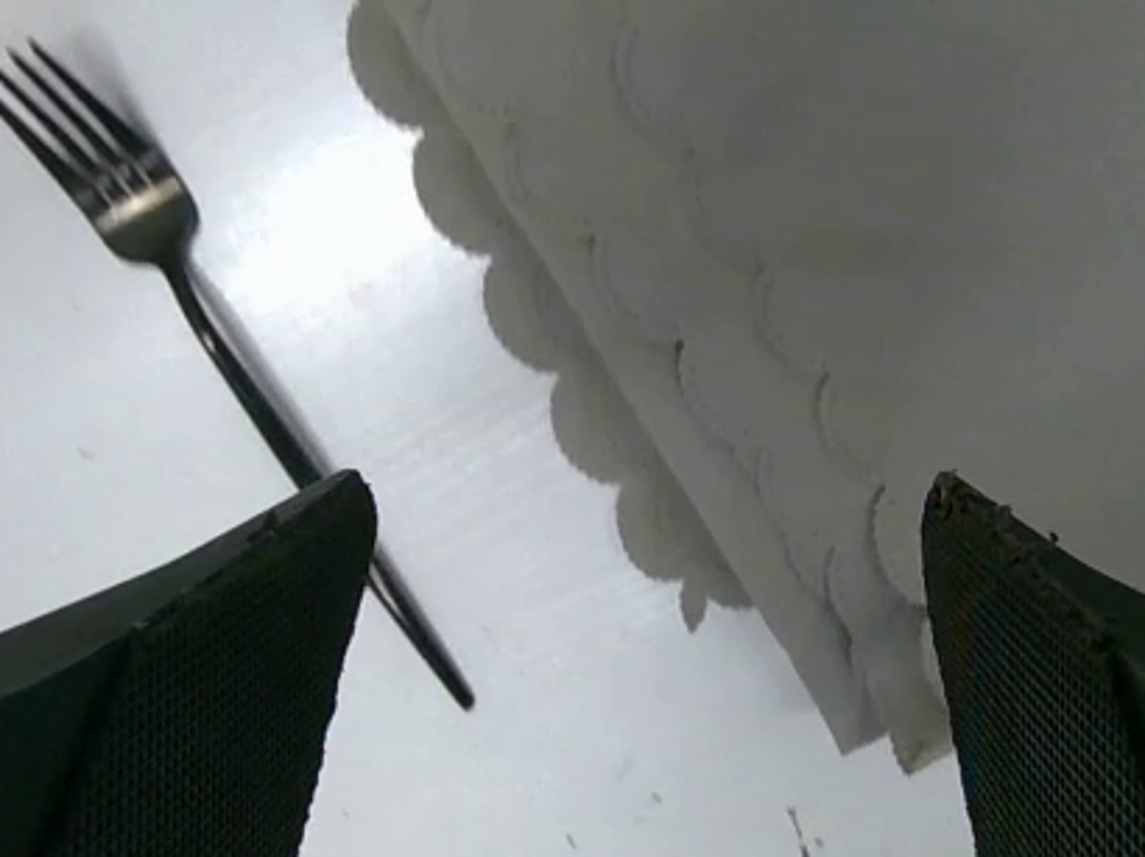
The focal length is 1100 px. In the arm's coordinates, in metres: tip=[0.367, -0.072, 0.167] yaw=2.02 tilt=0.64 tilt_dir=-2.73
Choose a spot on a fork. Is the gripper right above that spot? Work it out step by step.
Fork: at (99, 154)
Going straight down, the gripper lands at: (647, 300)
Gap right in the picture ≈ -0.143 m
Gap up in the picture ≈ 0.036 m
Picture right, in the arm's axes = (cos(yaw), sin(yaw)) = (cos(2.02), sin(2.02)) = (-0.434, 0.901)
Picture up, in the arm's axes = (-sin(yaw), cos(yaw)) = (-0.901, -0.434)
Move = gap right × picture right + gap up × picture up = -0.143 × (-0.434, 0.901) + 0.036 × (-0.901, -0.434) = (0.030, -0.144) m
Goal = tip + move = (0.367, -0.072) + (0.030, -0.144) = (0.397, -0.216) m
Length of the move = √(0.030² + (-0.144)²) = 0.147 m
Lined up (within 0.02 m)? 0.147 ≥ 0.02, so no
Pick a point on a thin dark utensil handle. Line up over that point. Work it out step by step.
Thin dark utensil handle: at (289, 442)
Going straight down, the gripper lands at: (647, 300)
Gap right in the picture ≈ -0.101 m
Gap up in the picture ≈ -0.044 m
Picture right, in the arm's axes = (cos(yaw), sin(yaw)) = (cos(2.02), sin(2.02)) = (-0.434, 0.901)
Picture up, in the arm's axes = (-sin(yaw), cos(yaw)) = (-0.901, -0.434)
Move = gap right × picture right + gap up × picture up = -0.101 × (-0.434, 0.901) + (-0.044) × (-0.901, -0.434) = (0.083, -0.072) m
Goal = tip + move = (0.367, -0.072) + (0.083, -0.072) = (0.450, -0.144) m
Length of the move = √(0.083² + (-0.072)²) = 0.110 m
Lined up before the move (within 0.02 m)? 0.110 ≥ 0.02, so no
